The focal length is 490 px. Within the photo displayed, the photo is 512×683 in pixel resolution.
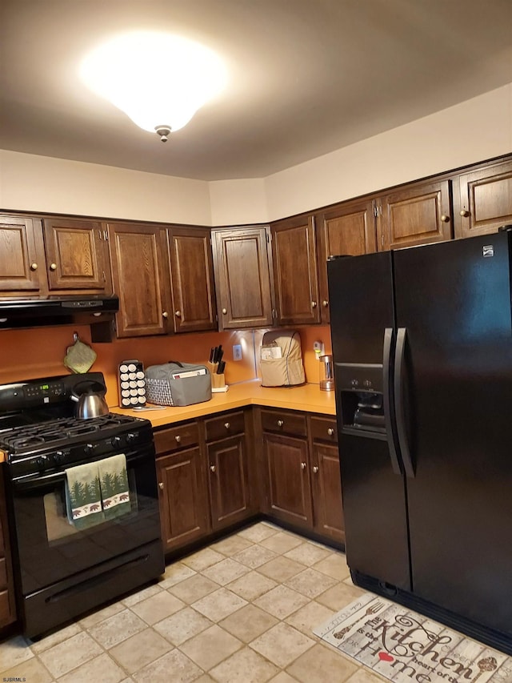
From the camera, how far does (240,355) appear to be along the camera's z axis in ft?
13.1

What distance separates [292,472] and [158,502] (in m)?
0.84

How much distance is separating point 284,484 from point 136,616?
115cm

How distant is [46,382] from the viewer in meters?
2.89

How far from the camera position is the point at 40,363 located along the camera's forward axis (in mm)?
2945

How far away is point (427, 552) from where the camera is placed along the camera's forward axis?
87.6 inches

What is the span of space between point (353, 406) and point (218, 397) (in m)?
1.09

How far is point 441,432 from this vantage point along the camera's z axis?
2.12 meters

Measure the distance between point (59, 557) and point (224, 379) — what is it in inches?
63.8

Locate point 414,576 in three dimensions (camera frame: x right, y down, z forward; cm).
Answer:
(74, 109, 228)

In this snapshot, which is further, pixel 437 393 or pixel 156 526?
pixel 156 526

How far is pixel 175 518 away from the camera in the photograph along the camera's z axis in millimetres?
2887

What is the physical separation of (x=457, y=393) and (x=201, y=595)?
5.47 ft

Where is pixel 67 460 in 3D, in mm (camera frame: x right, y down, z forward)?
(-910, 576, 2373)

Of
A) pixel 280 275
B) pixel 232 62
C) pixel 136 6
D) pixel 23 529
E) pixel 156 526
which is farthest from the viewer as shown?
pixel 280 275

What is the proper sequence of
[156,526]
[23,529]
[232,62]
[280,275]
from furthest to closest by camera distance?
[280,275], [156,526], [23,529], [232,62]

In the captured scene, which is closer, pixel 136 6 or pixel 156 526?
pixel 136 6

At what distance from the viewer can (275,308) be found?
349cm

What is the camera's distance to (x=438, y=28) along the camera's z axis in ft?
5.73

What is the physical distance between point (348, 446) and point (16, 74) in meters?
2.15

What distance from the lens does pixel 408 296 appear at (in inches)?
85.2

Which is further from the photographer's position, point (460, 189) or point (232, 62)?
point (460, 189)

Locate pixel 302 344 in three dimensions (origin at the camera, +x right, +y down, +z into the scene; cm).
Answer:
(35, 2, 374)
